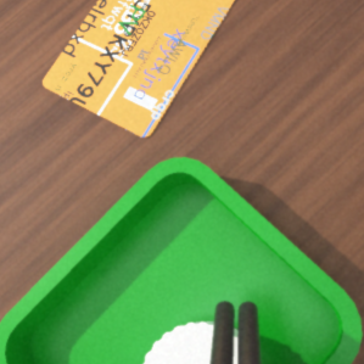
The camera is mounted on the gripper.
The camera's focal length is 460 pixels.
dist the tray at x=172, y=284 to the card at x=146, y=35 (cm):
10.0
the tray at x=172, y=284 vs the cap at x=182, y=361 closest:
cap
distance point x=269, y=313 to point x=315, y=109 (cm):
7.4
point x=235, y=195 z-depth (cm):
14.5
lens-to-card at x=146, y=35 distance (cm):
18.9
further back: point x=69, y=67 or point x=270, y=304:
point x=69, y=67
depth reading for point x=276, y=188 (cm):
15.9
point x=87, y=109 z distance from camera (cm):
18.6
